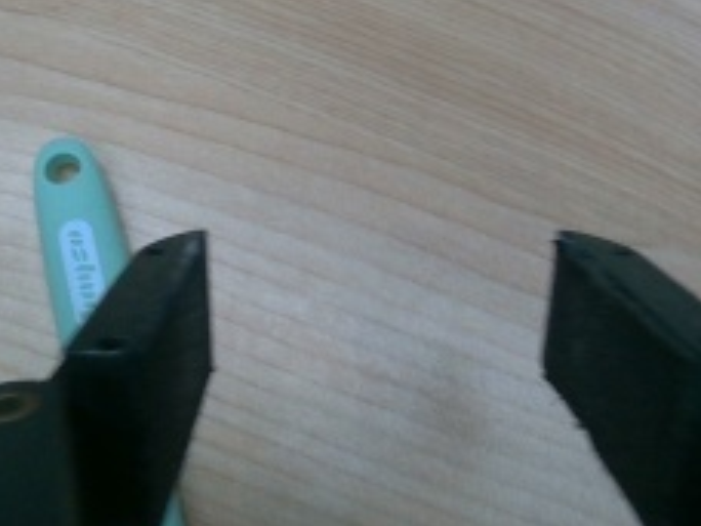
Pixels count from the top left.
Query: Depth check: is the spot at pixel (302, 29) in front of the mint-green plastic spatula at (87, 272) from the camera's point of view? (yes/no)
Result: No.
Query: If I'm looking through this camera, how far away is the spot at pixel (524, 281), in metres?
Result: 0.152 m.
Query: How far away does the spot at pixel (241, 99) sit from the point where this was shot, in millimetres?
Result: 161 mm.
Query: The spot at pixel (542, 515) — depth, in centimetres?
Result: 13.7 cm.
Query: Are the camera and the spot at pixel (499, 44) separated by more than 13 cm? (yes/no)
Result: Yes.
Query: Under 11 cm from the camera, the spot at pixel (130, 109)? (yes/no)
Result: No.
